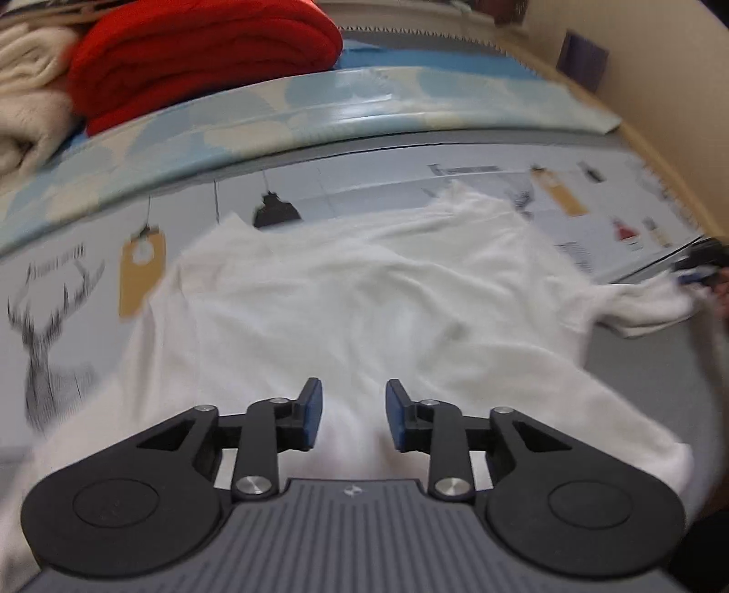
Question: At which pixel can you see the red blanket, and how far away, in meters?
Answer: (201, 55), 0.443 m

Question: Do you have the printed mat in sight?
Answer: Yes

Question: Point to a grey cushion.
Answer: No grey cushion in view, so I can't say.

Question: Point to a white T-shirt, then give the depth in meters.
Answer: (365, 310), 0.296 m

Question: What distance separates the surface at (331, 304) from the camera? (in meters)
Answer: 0.297 m

